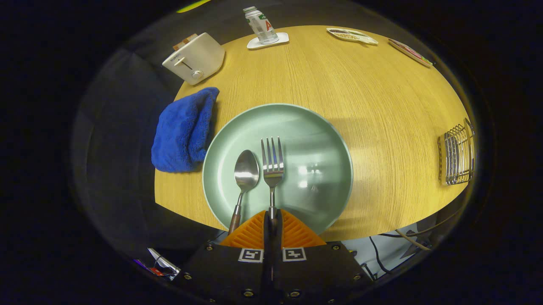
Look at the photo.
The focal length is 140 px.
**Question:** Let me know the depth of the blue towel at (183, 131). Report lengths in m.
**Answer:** 0.175

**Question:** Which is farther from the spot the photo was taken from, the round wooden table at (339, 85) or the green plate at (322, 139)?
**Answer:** round wooden table

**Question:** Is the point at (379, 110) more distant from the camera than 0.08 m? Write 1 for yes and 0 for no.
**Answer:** 1

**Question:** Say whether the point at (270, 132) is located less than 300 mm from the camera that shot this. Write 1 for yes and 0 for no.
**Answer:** 1

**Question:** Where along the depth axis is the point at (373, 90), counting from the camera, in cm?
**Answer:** 16.4

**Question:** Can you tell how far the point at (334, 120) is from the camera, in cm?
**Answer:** 16.8

